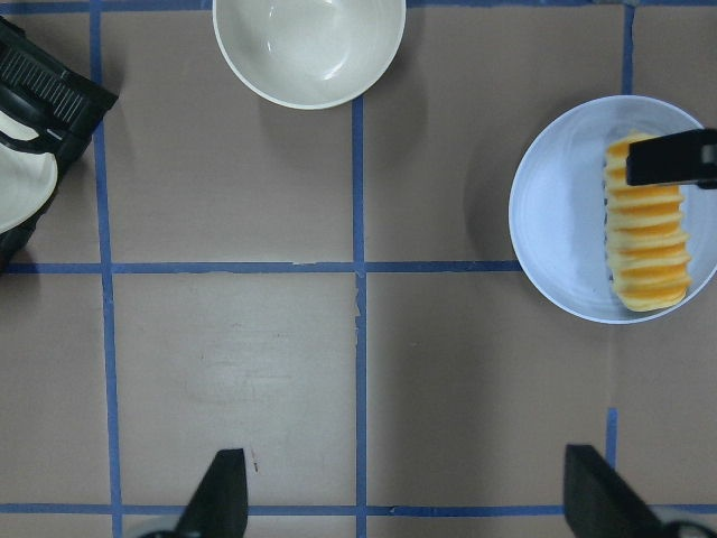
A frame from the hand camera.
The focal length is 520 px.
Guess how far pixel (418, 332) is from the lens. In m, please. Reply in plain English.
From the lens, pixel (418, 332) is about 0.490 metres away.
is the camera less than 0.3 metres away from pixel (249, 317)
No.
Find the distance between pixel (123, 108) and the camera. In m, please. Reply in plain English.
In this image, the depth of pixel (123, 108) is roughly 0.476 metres.
